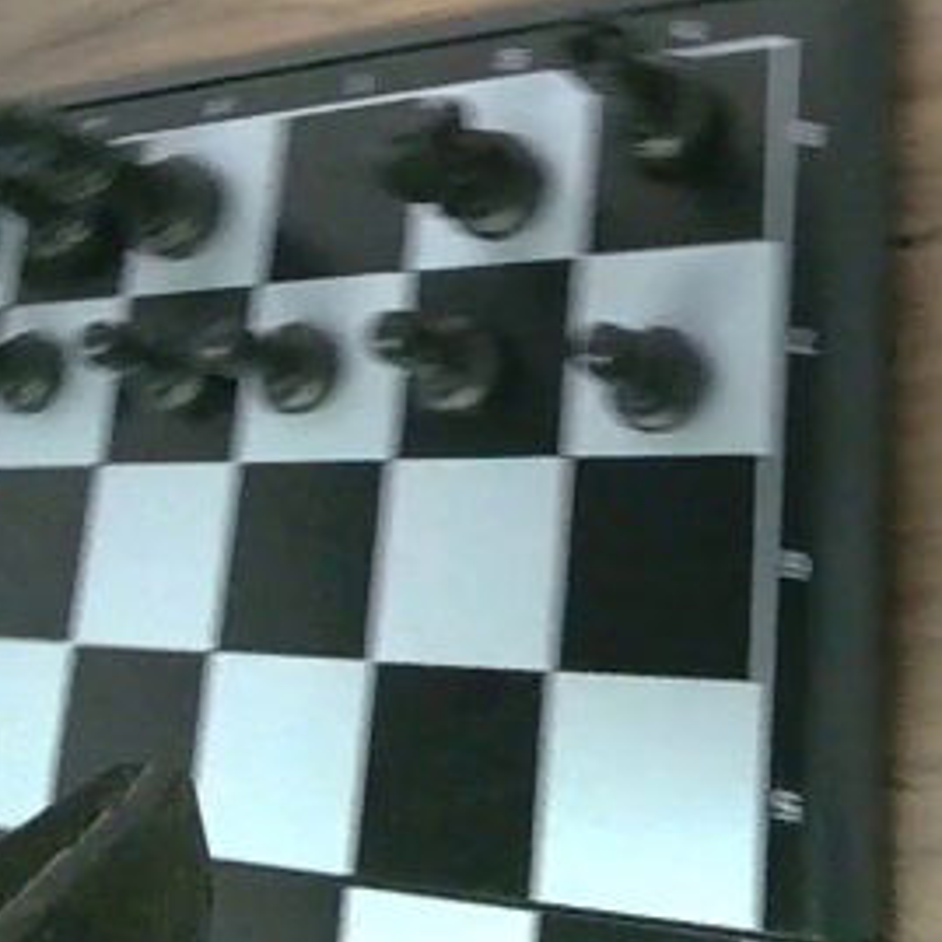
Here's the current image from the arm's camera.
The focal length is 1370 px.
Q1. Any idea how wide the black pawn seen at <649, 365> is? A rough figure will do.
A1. 2 centimetres

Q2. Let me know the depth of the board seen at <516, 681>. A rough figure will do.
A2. 20 centimetres

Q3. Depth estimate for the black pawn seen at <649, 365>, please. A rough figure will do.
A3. 20 centimetres

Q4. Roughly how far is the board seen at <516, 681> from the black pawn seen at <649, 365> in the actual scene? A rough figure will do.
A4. 5 centimetres

